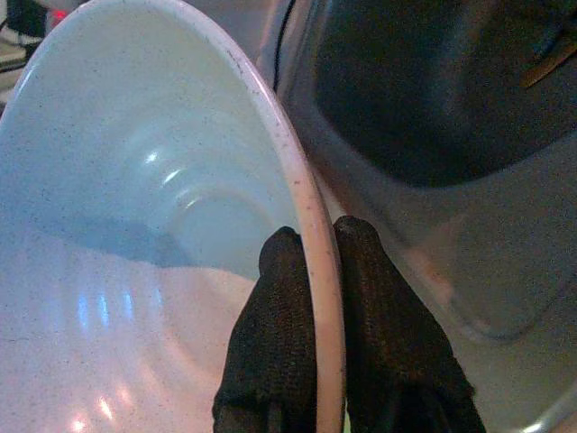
Prompt: Using depth, how far is the point at (136, 262) from the point at (545, 415) in inches?
Response: 6.1

Prompt: I'd like to know the distance between the point at (48, 131) and the point at (99, 409). (in inches)
Response: 4.3

Prompt: Is the point at (151, 168) in excess of 9 in from the lens? Answer yes or no.
Response: No

Prompt: How much distance separates the camera from the point at (160, 359) in inches?
Response: 5.6

Prompt: Tell me how far into the scene the point at (136, 262) sits, measured from the camera. (in inches)
Response: 6.0

Prompt: how far the point at (151, 168) from the point at (160, 359)
(in inches)
Response: 3.0

Prompt: the depth at the point at (32, 261) in inches?
Response: 6.0

Prompt: Tell me the distance from the viewpoint to the point at (99, 409). (in inches)
Response: 5.6

